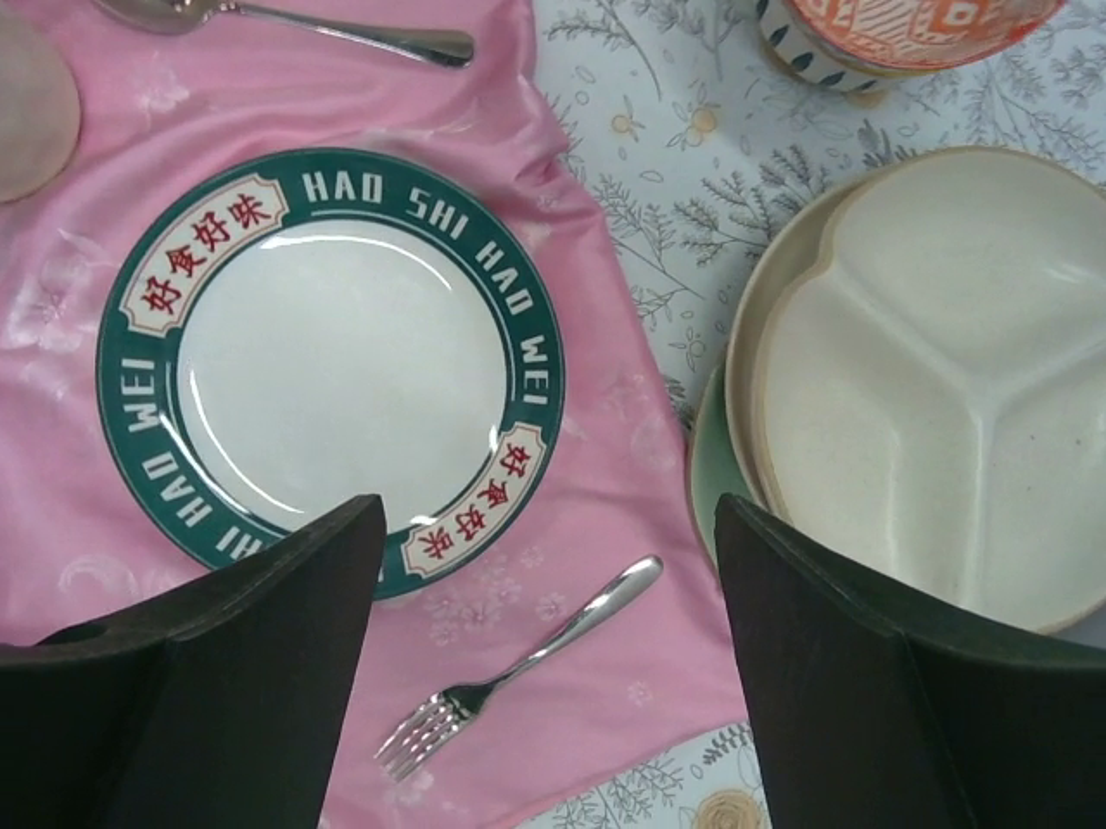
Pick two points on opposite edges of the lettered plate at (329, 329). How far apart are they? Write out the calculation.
Physical span ~ 19.9 cm
Edge pixels: (103, 327), (563, 407)
Span in the image = sqrt((563 - 103)**2 + (407 - 327)**2) = 467 px
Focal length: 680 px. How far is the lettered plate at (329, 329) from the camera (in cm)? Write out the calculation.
Distance = focal length * physical span / span in the image = 680 * 19.9 / 467 = 29.0 cm
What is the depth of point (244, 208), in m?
0.295
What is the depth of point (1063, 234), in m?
0.298
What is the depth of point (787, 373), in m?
0.280
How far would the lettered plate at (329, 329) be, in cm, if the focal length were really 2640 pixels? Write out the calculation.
Distance = focal length * physical span / span in the image = 2640 * 19.9 / 467 = 112.5 cm
